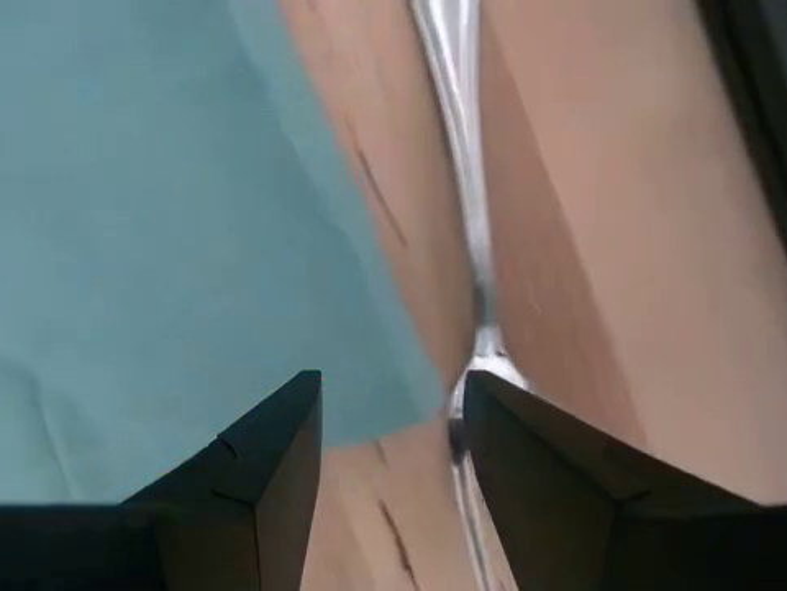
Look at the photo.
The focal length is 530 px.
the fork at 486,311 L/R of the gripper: Right
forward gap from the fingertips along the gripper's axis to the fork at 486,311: 4.4 cm
